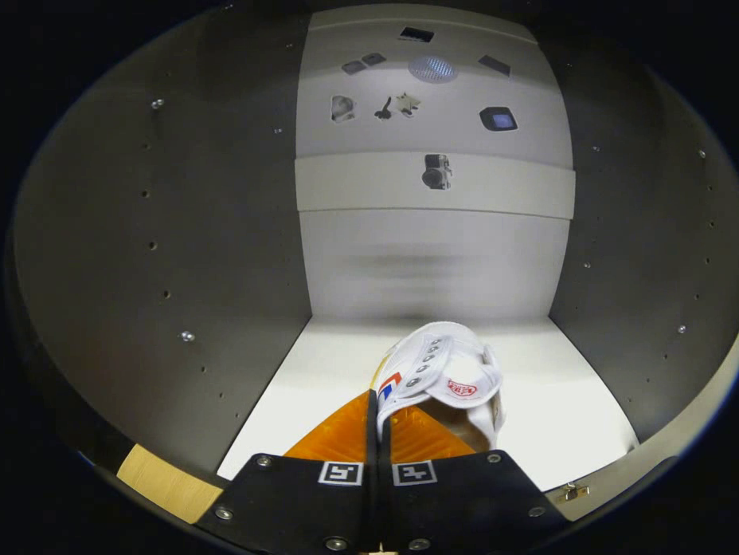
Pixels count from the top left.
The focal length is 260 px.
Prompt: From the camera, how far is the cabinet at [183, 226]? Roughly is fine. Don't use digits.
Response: Thirteen centimetres.

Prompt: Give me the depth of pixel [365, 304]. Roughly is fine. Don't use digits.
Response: Thirty-three centimetres.

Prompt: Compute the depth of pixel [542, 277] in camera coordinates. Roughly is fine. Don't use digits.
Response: Twenty-nine centimetres.

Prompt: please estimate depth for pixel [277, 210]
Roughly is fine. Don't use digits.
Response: Twenty-five centimetres.

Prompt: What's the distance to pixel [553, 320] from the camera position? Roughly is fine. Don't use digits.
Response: Thirty centimetres.

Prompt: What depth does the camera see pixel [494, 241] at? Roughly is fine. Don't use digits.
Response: Twenty-eight centimetres.

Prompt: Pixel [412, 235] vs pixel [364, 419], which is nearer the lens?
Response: Pixel [364, 419].

